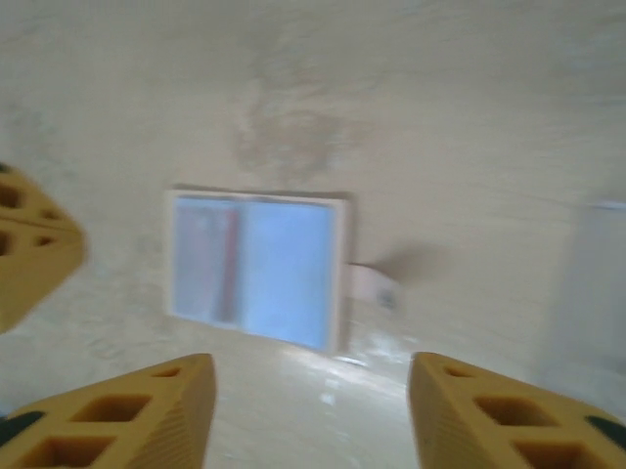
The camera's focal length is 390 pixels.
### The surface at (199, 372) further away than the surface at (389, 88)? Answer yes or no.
No

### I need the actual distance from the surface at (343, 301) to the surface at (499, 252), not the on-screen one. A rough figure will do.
99 mm

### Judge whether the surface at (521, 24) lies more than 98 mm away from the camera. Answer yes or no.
Yes

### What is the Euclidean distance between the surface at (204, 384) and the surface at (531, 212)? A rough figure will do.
186 mm

